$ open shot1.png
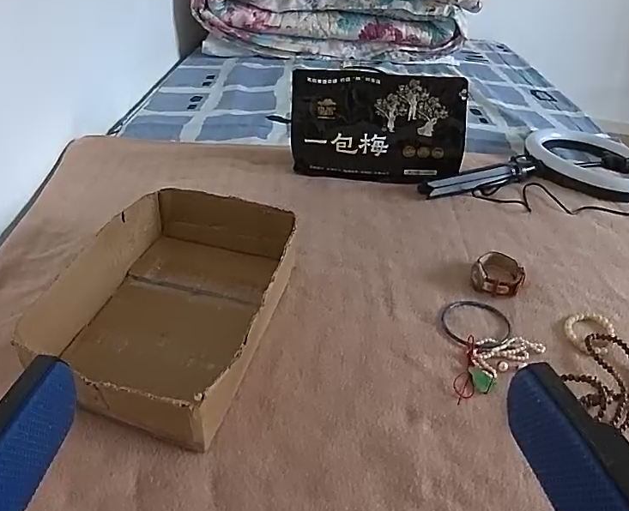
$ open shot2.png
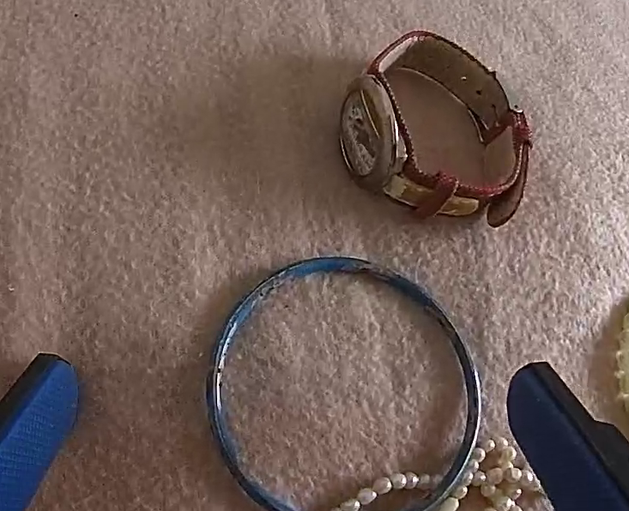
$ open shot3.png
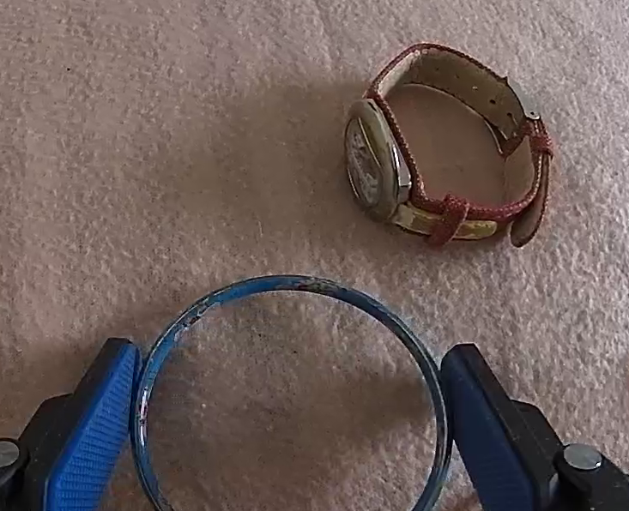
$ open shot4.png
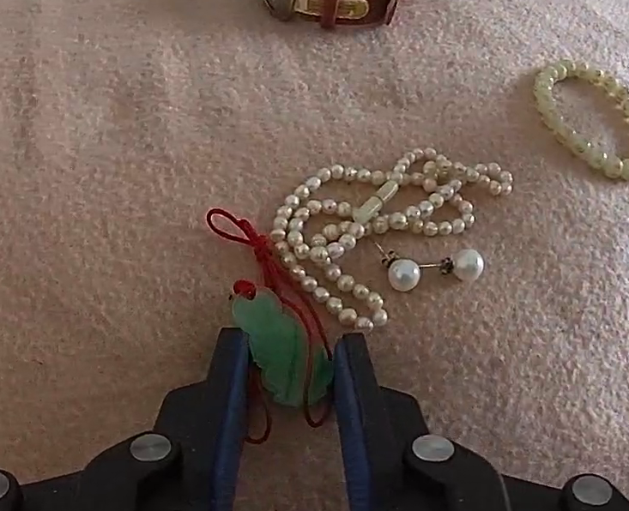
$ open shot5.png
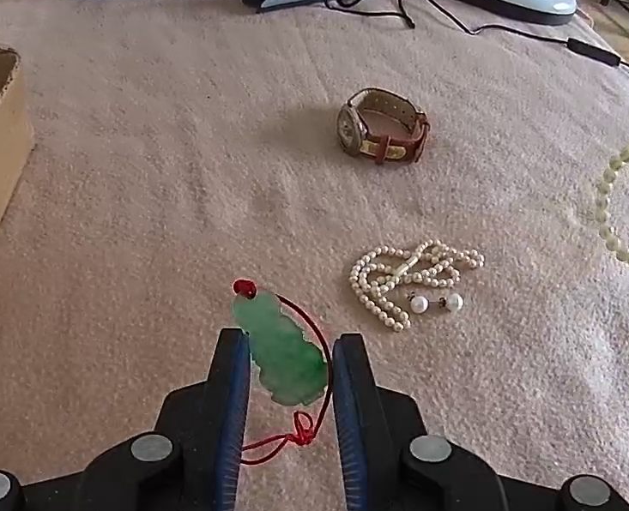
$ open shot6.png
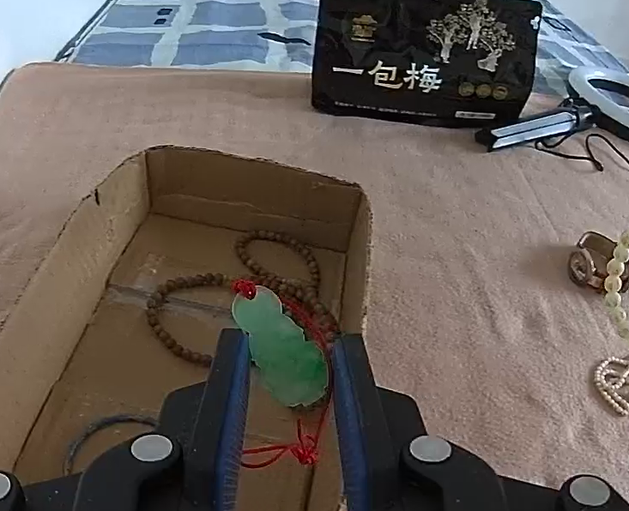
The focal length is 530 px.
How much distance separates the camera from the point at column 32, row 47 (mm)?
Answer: 561 millimetres.
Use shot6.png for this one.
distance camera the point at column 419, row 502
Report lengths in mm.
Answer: 75 millimetres.
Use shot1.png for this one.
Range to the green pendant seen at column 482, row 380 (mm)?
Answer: 434 millimetres.
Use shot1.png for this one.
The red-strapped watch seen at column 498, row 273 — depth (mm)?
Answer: 561 millimetres.
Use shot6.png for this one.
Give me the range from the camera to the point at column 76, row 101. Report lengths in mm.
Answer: 501 millimetres.
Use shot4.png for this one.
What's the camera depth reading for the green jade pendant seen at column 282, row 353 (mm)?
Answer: 123 millimetres.
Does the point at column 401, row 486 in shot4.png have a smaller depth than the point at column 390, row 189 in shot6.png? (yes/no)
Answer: Yes.
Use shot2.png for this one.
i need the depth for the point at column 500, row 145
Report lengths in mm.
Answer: 154 millimetres.
